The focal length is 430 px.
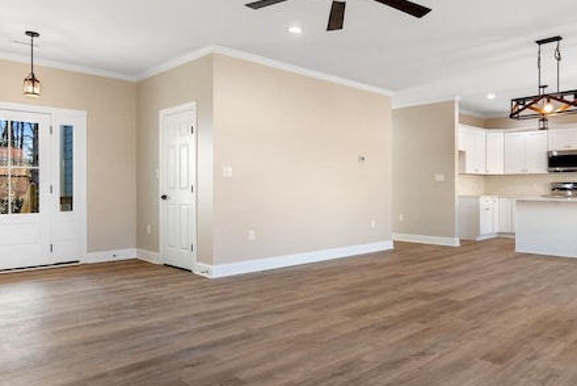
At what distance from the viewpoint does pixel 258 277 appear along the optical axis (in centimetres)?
538

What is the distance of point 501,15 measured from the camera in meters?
4.13

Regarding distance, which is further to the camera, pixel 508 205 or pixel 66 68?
pixel 508 205

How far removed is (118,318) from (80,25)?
311 centimetres

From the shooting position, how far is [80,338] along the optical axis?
11.2ft

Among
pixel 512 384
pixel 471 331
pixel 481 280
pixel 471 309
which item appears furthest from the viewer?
pixel 481 280

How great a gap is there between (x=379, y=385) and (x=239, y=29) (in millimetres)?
3907

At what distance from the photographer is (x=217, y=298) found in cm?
443

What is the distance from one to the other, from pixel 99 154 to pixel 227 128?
238 cm

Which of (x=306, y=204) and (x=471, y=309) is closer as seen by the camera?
(x=471, y=309)

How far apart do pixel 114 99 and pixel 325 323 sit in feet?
16.9

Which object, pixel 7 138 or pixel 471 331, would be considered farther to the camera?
pixel 7 138

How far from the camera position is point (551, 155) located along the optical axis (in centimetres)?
856

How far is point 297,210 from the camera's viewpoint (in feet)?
20.6

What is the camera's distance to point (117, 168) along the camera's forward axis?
273 inches

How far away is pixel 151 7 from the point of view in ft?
14.1

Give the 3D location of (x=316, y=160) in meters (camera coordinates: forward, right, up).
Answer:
(6.53, 0.45, 0.49)

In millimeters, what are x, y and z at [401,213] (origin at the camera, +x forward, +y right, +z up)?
(8881, 2404, -430)

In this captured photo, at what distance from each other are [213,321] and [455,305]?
2.21 metres

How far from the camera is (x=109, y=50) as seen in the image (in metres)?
5.71

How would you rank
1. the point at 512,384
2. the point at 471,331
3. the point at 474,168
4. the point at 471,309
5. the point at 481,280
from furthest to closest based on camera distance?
the point at 474,168, the point at 481,280, the point at 471,309, the point at 471,331, the point at 512,384

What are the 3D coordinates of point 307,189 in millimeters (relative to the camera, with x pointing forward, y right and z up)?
(6422, 301, 49)

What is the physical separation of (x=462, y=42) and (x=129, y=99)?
5024 millimetres
